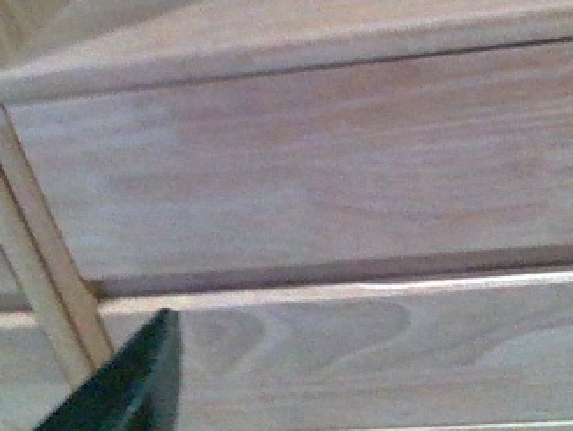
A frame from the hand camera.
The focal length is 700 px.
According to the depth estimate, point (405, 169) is 38 centimeters from the camera.
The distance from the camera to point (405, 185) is 39 centimeters.
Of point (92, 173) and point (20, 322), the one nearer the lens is point (92, 173).
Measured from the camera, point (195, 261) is 44 centimeters away.
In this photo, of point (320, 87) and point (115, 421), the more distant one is point (320, 87).
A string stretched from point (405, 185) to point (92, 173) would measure 18 centimeters.
